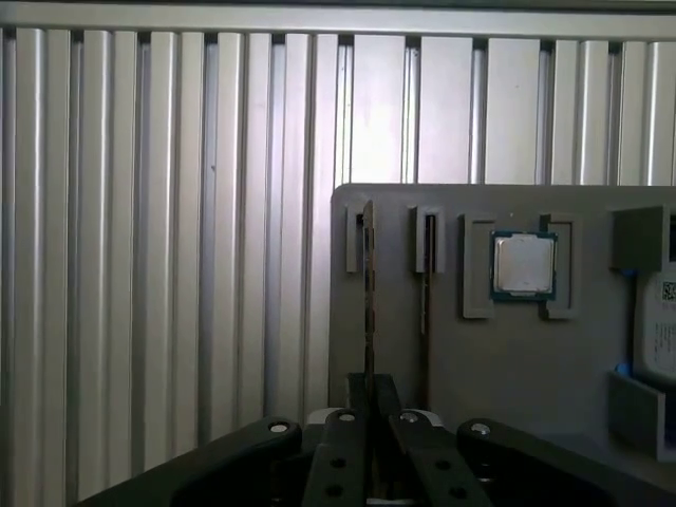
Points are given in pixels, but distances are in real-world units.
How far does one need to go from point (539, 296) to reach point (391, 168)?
10.8 centimetres

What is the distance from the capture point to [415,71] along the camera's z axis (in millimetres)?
245

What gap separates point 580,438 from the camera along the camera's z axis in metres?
0.236

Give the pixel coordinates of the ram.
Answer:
(370,277)

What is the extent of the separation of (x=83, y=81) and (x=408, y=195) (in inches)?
7.99

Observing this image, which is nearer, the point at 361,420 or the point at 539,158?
the point at 361,420

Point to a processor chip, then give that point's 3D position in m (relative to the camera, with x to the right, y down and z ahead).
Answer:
[523, 263], at (0.100, 0.003, 0.224)

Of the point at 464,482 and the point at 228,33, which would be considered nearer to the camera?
the point at 464,482

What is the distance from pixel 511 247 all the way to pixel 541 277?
0.023m

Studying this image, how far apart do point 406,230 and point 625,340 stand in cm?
14.1

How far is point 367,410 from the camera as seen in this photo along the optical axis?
4.91 inches

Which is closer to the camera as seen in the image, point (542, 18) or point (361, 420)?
point (361, 420)

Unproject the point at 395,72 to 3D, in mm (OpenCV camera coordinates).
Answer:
(33, -108, 242)

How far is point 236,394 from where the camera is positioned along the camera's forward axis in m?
0.247

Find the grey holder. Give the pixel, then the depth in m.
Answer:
(481, 370), 0.238 m

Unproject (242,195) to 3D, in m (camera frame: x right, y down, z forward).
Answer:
(-0.056, -0.036, 0.245)

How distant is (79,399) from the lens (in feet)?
0.814

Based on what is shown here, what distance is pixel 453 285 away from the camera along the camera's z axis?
0.236 metres

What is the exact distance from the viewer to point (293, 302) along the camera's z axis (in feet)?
0.804

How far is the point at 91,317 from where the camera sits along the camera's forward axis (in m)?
0.247
